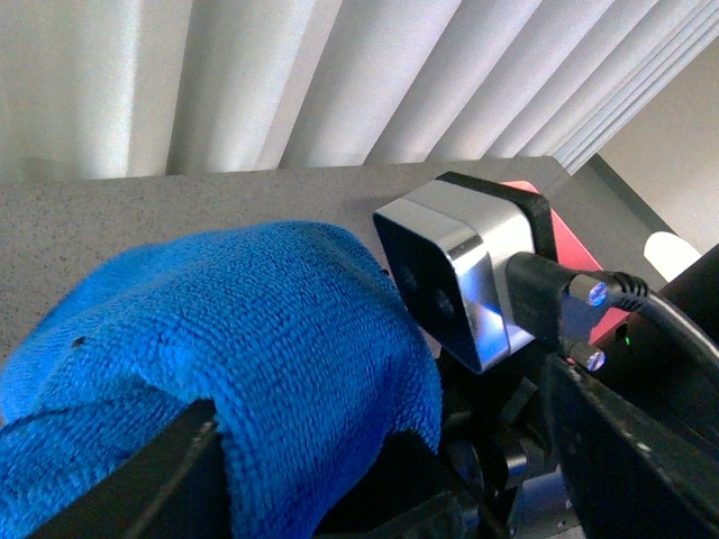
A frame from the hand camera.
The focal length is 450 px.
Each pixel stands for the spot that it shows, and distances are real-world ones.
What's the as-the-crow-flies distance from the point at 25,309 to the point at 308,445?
Roughly 15.4 inches.
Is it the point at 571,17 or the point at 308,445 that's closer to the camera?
The point at 308,445.
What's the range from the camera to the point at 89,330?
Roughly 4.3 inches.
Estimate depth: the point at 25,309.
Roughly 14.7 inches.
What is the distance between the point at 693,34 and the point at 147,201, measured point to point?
Roughly 40.5 inches.
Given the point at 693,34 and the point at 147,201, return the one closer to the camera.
The point at 147,201.
